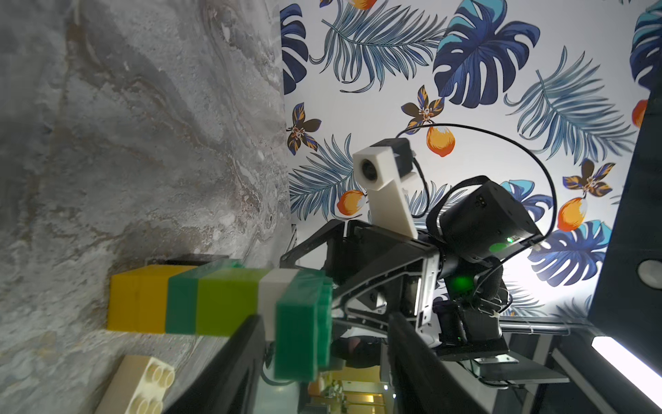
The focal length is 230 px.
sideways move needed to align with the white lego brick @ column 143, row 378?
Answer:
11.7 cm left.
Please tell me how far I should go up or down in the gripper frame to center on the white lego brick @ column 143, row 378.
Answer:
7.6 cm down.
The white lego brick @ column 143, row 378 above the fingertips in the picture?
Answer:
No.
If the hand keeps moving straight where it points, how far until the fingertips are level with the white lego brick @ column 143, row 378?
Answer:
2.1 cm.
